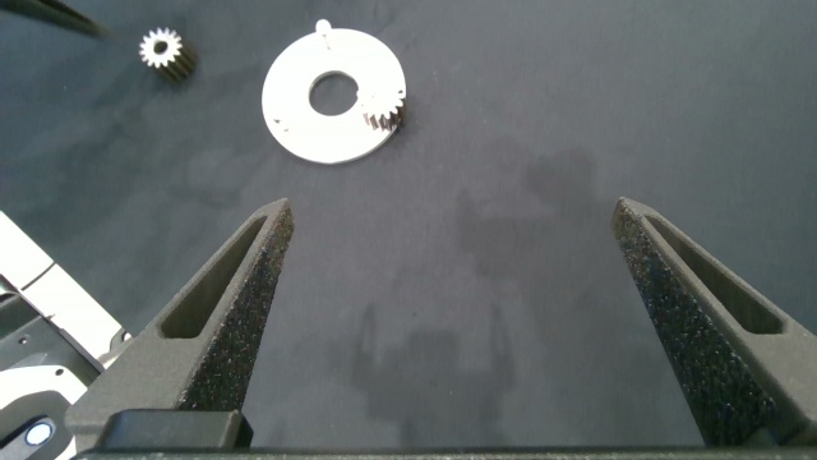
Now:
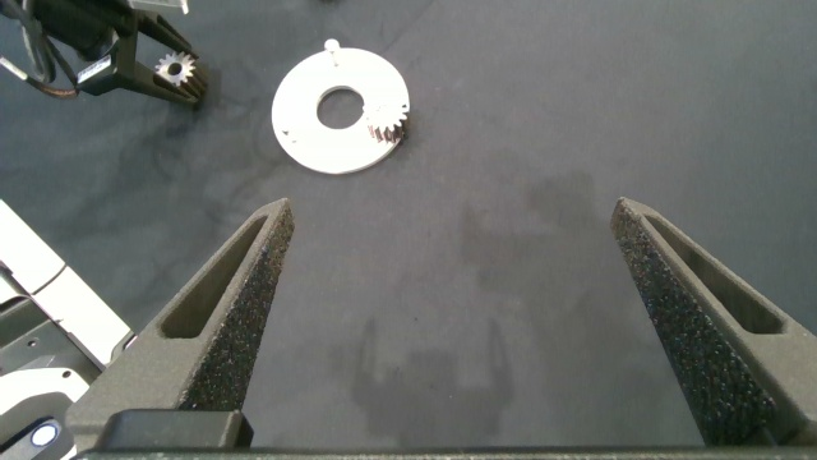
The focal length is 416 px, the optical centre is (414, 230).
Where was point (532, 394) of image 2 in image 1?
[534, 388]
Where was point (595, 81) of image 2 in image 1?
[600, 63]
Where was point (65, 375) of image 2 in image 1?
[58, 372]
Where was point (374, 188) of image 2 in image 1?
[370, 178]
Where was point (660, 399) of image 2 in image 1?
[663, 392]
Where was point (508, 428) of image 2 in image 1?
[509, 423]
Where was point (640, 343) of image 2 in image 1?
[644, 336]
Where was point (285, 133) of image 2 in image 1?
[276, 121]
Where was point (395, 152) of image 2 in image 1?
[391, 140]
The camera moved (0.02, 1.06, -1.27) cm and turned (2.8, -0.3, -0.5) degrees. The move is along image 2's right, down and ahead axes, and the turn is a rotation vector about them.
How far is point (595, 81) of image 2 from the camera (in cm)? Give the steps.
In image 1: (600, 63)
Lens distortion: small
With the camera's turn undone = (600, 63) rotated by (-2.8, 0.3, 0.5) degrees = (601, 87)
Shift in x = 601 - 595 = 6 px, too small to triangulate
Estimated depth ≈ 41.2 cm
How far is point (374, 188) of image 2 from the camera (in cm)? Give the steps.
In image 1: (370, 178)
Lens distortion: small
With the camera's turn undone = (370, 178) rotated by (-2.8, 0.3, 0.5) degrees = (373, 198)
Shift in y = 198 - 188 = 10 px
Pixels from centre = 198 - 230 = -32 px
Depth = (focal length · move down - pixels from centre · move ahead) / shift = (416 · 1.06 - (-32) · (-1.27)) / 10 = (440.96 - 40.64) / 10 = 400.32 / 10 = 40.0 cm
